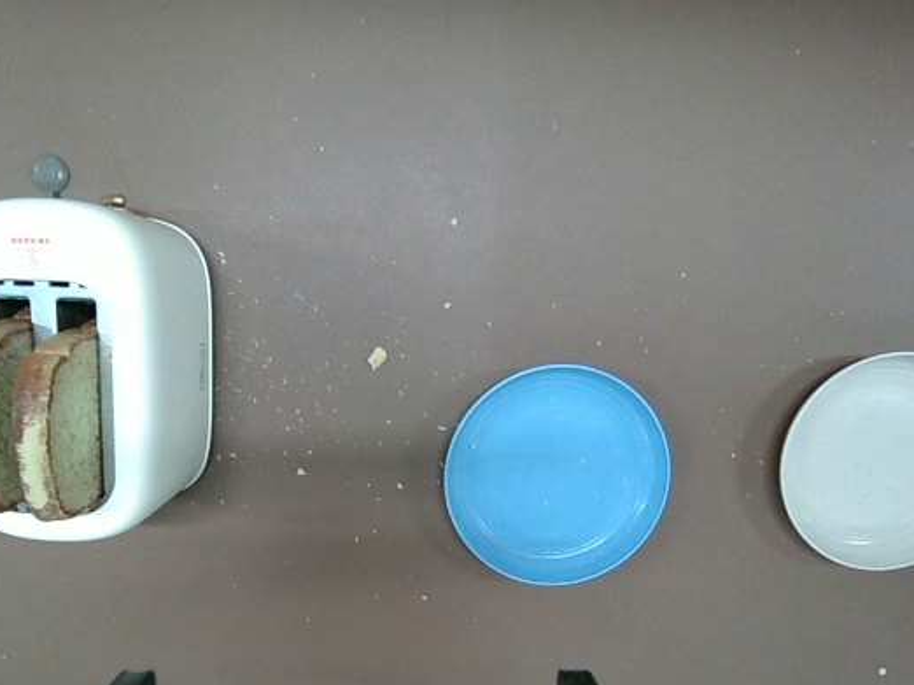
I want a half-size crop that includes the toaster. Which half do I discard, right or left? right
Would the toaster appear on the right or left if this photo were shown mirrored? right
